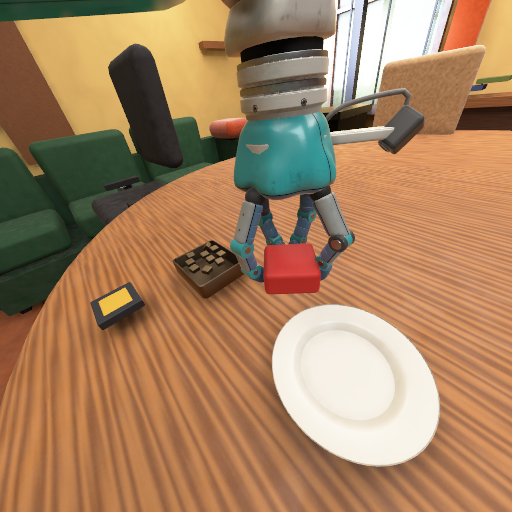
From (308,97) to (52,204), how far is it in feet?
8.45

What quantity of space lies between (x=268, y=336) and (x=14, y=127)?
307.4cm

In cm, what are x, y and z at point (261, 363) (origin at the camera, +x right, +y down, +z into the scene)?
(0.8, 15.5, 30.6)

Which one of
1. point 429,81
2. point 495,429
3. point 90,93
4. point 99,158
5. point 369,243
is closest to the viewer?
point 495,429

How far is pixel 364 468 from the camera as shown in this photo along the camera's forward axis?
0.21 metres

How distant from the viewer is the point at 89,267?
1.830ft

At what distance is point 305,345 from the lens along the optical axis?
293 mm

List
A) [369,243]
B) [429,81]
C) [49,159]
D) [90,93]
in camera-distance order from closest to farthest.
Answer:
[369,243], [429,81], [49,159], [90,93]

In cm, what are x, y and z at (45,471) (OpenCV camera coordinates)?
(-23.5, 24.0, 23.7)

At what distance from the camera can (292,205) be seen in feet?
2.37

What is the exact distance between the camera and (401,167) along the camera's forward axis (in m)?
0.90

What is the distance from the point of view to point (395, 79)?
52.00 inches

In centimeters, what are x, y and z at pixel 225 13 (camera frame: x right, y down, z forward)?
(-39.8, -316.4, 277.6)

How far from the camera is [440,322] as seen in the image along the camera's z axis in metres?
0.33

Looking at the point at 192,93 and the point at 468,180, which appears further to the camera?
the point at 192,93

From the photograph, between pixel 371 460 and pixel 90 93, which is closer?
pixel 371 460

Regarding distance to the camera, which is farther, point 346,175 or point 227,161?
point 227,161

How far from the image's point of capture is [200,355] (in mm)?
326

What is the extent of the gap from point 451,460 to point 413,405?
0.06 m

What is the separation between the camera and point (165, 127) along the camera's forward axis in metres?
1.19

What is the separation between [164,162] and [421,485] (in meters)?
1.54

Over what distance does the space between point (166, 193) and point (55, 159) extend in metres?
1.56

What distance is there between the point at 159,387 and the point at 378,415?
0.895 feet
